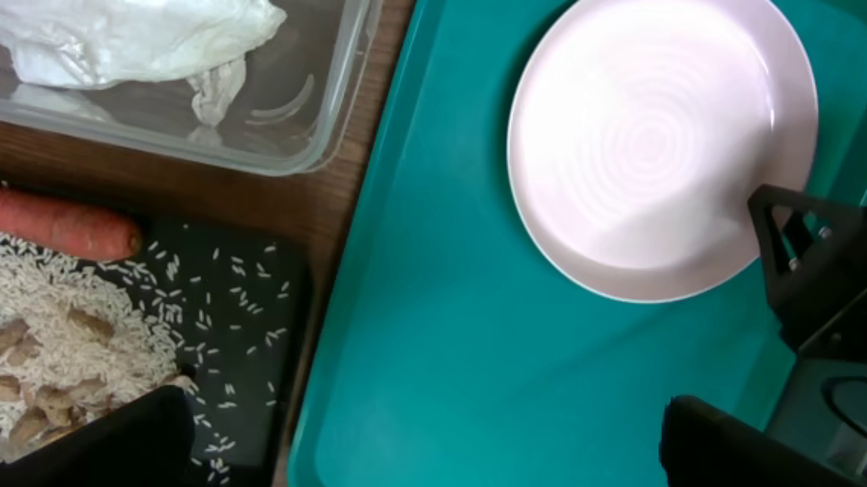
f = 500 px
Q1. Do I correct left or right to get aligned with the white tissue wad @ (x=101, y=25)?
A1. Left

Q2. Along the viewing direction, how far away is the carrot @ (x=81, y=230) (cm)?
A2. 24.5 centimeters

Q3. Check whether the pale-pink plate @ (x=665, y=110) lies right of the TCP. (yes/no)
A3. Yes

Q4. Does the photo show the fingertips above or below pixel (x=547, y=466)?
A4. Above

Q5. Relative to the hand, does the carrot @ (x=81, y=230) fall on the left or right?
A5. Left

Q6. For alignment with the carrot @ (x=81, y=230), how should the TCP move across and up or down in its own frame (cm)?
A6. Left by 17.3 centimeters / down by 3.2 centimeters

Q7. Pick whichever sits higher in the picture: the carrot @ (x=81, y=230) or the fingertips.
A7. The carrot @ (x=81, y=230)

